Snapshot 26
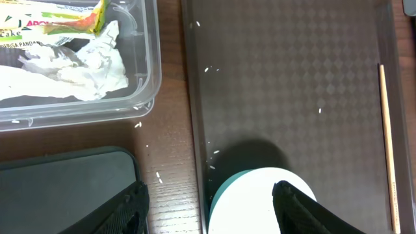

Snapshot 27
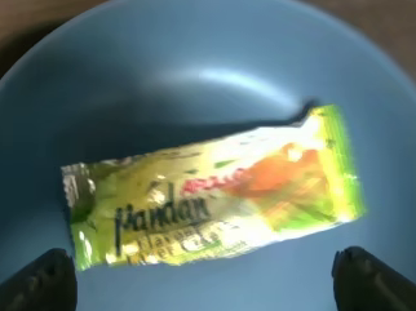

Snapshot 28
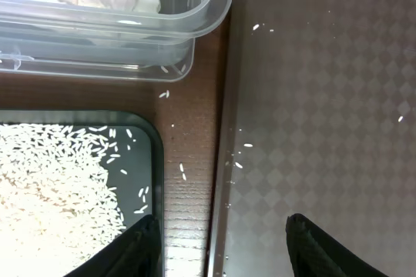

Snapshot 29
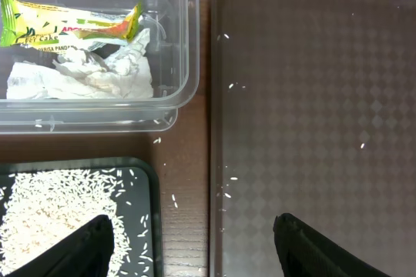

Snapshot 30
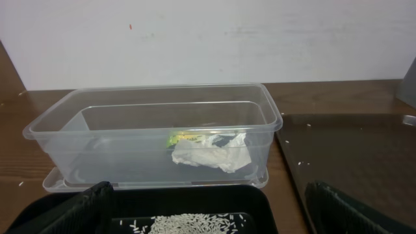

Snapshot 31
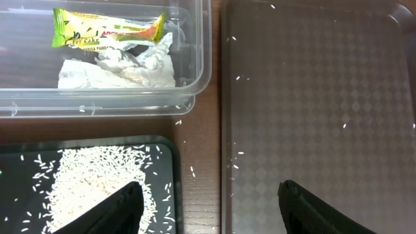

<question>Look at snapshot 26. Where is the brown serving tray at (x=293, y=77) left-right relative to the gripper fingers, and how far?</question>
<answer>Right 11.0 centimetres</answer>
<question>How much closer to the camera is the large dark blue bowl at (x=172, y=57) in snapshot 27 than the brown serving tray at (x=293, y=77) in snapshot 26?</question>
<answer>7.9 centimetres</answer>
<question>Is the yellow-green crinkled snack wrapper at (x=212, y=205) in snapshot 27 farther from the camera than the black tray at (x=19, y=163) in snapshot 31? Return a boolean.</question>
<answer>False</answer>
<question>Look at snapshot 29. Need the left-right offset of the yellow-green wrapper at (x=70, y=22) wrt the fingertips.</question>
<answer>Left 11.4 centimetres</answer>
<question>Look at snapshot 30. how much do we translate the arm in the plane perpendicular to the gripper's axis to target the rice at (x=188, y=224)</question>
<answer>Left 2.5 centimetres / down 15.4 centimetres</answer>
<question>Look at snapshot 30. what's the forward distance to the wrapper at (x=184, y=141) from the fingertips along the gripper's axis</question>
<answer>Approximately 14.6 centimetres</answer>
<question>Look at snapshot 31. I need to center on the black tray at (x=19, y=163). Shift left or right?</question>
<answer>Left</answer>
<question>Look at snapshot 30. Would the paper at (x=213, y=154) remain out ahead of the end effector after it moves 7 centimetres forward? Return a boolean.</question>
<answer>True</answer>
